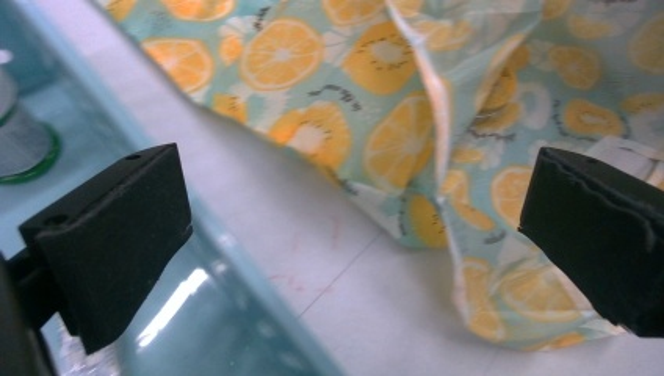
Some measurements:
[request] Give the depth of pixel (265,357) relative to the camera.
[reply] 164 millimeters
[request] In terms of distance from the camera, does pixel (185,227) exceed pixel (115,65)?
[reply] no
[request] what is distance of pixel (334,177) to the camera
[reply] 166 millimeters
